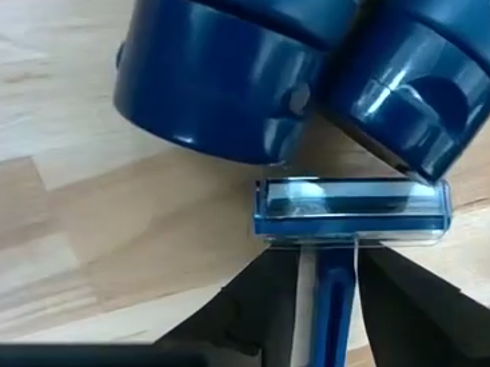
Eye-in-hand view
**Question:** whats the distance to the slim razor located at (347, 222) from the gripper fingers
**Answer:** 0.028 m.

